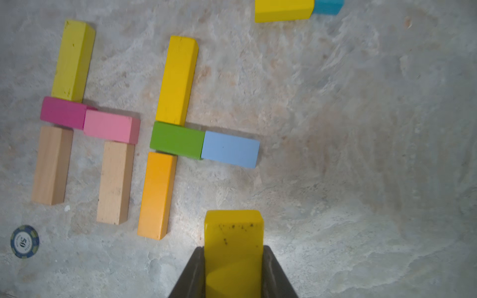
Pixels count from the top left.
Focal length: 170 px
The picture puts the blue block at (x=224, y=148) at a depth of 18 centimetres.
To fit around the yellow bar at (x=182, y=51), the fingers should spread 3 centimetres.
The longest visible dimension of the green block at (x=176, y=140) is 6 centimetres.
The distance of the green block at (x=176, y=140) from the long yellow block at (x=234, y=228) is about 14 centimetres.
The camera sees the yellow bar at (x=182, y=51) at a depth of 19 centimetres.
